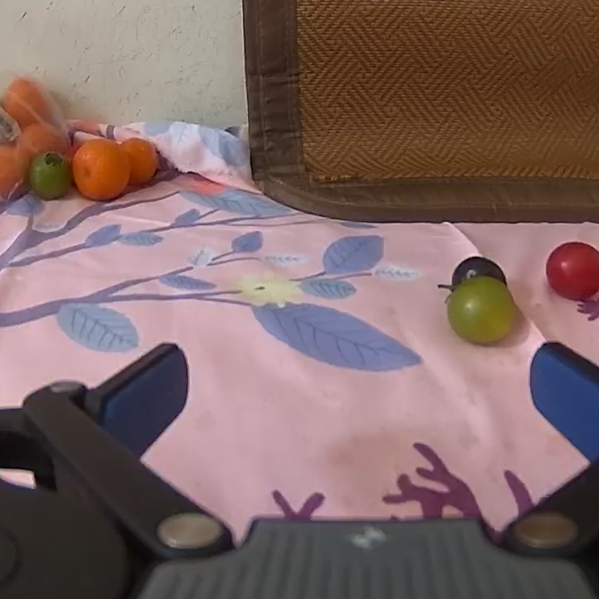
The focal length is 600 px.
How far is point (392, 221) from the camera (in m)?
0.355
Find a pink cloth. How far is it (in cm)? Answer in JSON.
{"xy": [208, 408], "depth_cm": 19.1}
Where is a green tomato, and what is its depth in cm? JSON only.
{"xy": [480, 311], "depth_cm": 23.4}
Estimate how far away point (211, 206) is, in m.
0.343
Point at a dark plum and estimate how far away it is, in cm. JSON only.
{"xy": [479, 270], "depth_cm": 25.7}
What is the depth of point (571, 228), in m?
0.362
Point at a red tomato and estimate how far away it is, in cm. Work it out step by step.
Location: (575, 270)
Endpoints: (575, 241), (575, 301)
Apparent span = 301 - 241 = 60 px
True span ≈ 2.9 cm
Depth = focal length × true span / apparent span = 600 × 2.9 / 60 = 29.0 cm
